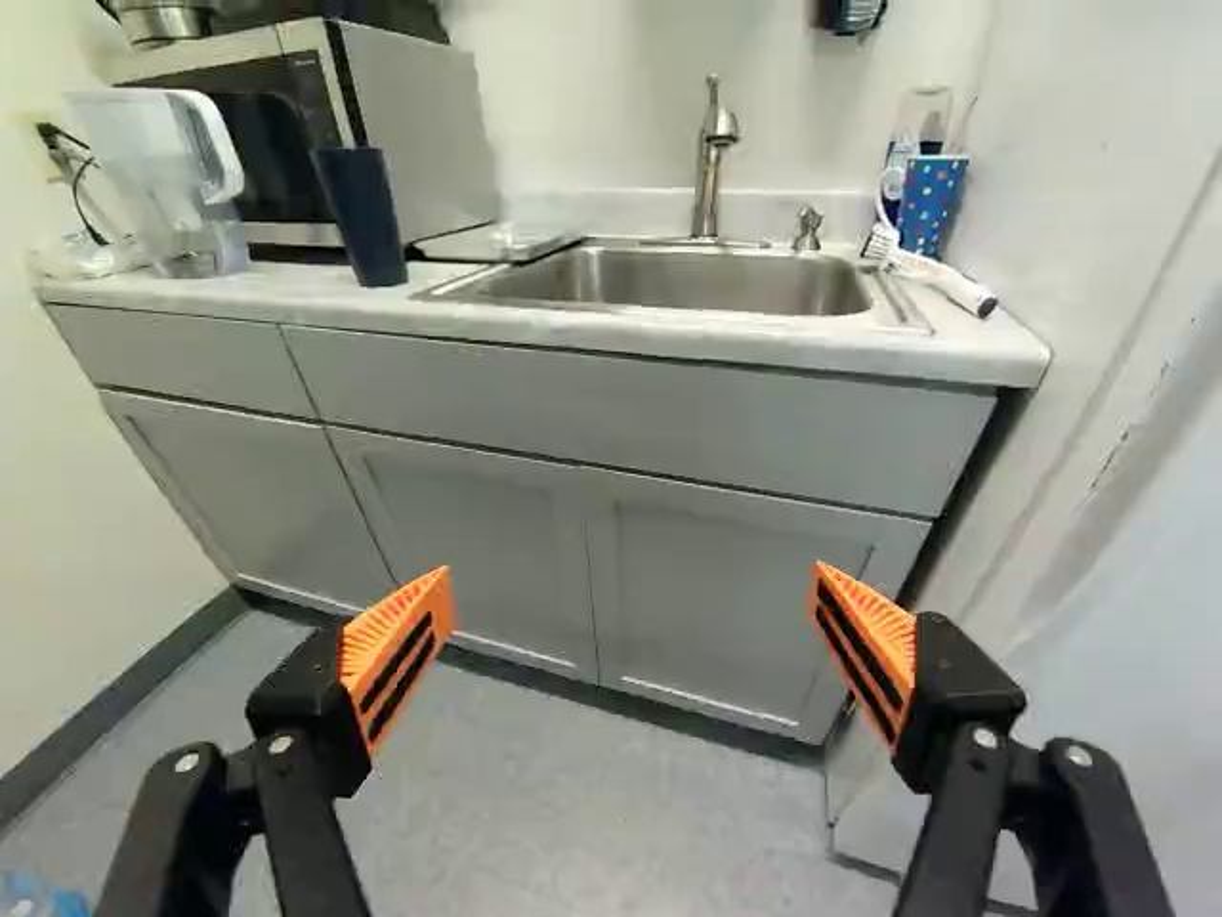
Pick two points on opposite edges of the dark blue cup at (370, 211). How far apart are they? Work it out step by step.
Actual span ≈ 8.3 cm
Endpoints: (334, 222), (394, 205)
Apparent span = sqrt((394 - 334)^2 + (222 - 205)^2) = 62 px
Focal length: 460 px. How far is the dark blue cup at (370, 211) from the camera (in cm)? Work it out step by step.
Depth = focal length * actual span / apparent span = 460 * 8.3 / 62 = 61.6 cm
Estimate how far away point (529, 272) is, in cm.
79.1
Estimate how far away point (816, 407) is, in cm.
49.7
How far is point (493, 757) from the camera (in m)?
0.927
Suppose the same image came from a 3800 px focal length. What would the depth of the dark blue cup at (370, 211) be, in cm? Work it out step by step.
Depth = focal length * actual span / apparent span = 3800 * 8.3 / 62 = 508.7 cm
